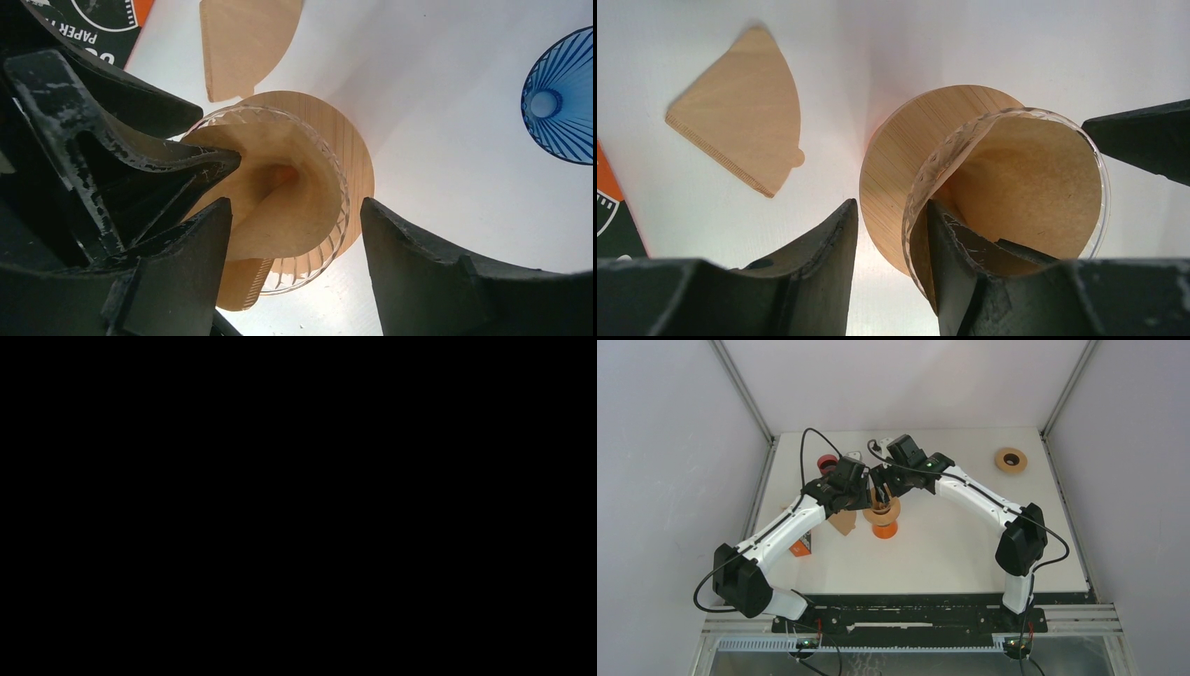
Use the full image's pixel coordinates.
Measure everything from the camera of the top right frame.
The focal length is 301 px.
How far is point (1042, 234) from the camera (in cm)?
14.9
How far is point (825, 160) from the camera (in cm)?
29.6
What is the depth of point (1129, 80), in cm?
34.7
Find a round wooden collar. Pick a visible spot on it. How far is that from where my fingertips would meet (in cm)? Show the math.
Where the fingertips would meet: pixel (891, 205), depth: about 14.9 cm
Round wooden collar: pixel (905, 133), depth: about 16.4 cm
Ahead = object depth - fingertip depth = 16.4 - 14.9 = 1.5 cm
Right of the fingertips: about 0.7 cm
Down from the fingertips: about -3.7 cm
Total distance = sqrt(ahead^2 + right^2 + down^2) = sqrt(1.5^2 + 0.7^2 + (-3.7)^2) = 4.1 cm
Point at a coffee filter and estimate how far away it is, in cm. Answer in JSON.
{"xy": [1030, 182], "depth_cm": 15.4}
